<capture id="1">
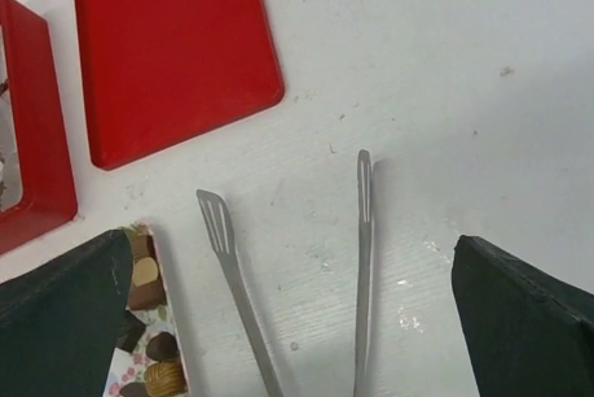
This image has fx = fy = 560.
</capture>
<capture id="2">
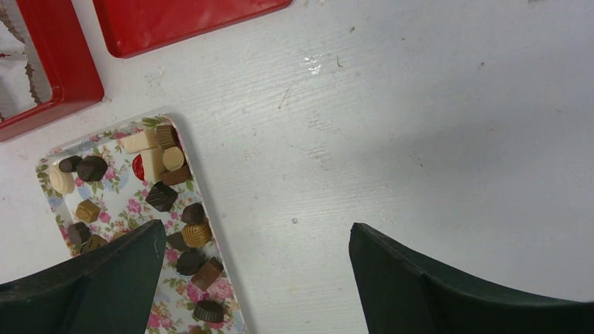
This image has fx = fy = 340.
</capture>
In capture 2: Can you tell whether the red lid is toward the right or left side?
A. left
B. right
A
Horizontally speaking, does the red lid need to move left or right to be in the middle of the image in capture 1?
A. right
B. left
A
